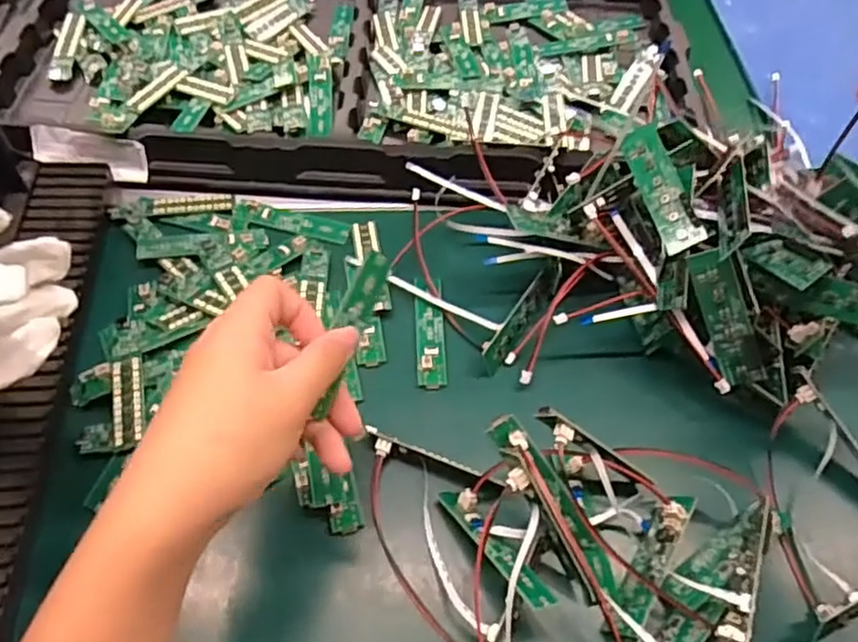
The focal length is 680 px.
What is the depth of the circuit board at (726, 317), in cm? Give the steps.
Endpoints: (707, 250), (746, 384)
True size ≈ 8.0 cm
Apparent size = √((746 - 707)² + (384 - 250)²) = 140 px
Depth = focal length · true size / apparent size = 680 · 8.0 / 140 = 38.9 cm
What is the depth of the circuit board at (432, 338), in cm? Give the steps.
Endpoints: (429, 303), (432, 389)
True size ≈ 5.5 cm
Apparent size = √((432 - 429)² + (389 - 303)²) = 86 px
Depth = focal length · true size / apparent size = 680 · 5.5 / 86 = 43.5 cm
